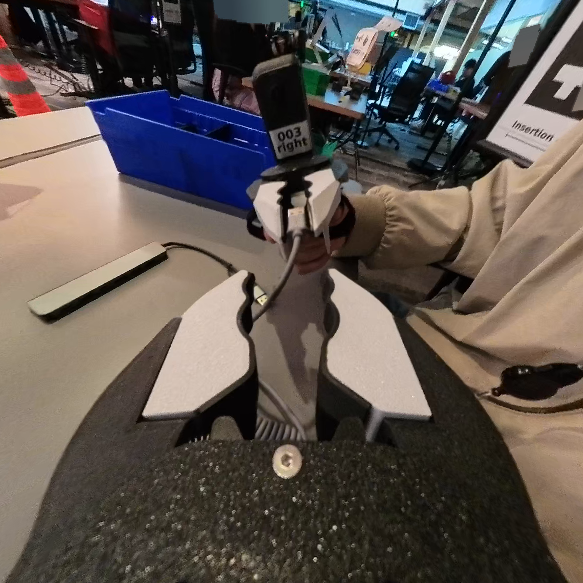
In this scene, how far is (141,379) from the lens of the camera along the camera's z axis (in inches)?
2.74

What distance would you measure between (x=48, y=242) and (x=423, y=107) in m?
6.03

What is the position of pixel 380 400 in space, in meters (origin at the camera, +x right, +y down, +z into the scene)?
(0.023, 0.029, 0.064)

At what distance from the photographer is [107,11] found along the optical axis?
186.7 cm

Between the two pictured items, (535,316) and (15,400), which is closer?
(15,400)

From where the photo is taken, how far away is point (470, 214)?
0.33 m

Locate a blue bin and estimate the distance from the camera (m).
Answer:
(176,148), 0.378 m

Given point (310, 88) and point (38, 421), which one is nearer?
point (38, 421)

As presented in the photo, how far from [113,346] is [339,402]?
0.23m

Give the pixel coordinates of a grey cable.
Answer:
[284,277]

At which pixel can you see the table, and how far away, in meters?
(79,220), 0.331 meters

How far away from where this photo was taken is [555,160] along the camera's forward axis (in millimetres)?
261

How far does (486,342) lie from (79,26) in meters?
3.31

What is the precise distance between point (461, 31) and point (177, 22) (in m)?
5.74

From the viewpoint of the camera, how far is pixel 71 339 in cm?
22.0

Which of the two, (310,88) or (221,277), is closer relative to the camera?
(221,277)

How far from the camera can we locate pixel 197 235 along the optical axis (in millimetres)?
362

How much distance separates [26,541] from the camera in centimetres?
13.8

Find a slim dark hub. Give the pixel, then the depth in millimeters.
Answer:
(97, 284), 256 millimeters

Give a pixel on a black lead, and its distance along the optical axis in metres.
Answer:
(202, 252), 0.335 metres

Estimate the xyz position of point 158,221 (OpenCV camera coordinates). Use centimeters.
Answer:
(-19.9, -10.5, 36.6)

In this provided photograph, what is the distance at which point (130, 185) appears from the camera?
0.42 m
